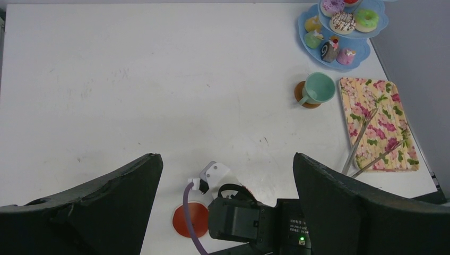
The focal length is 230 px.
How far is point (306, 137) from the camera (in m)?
0.644
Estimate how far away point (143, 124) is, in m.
0.570
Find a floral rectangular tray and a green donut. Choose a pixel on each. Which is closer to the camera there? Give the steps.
Floral rectangular tray: pixel (368, 94), depth ≈ 72.9 cm
Green donut: pixel (366, 17), depth ≈ 64.1 cm
Compare the depths: 64.1 < 72.9
Closer to the camera: green donut
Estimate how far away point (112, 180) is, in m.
0.095
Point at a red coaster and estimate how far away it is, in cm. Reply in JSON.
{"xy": [199, 212], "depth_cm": 52.8}
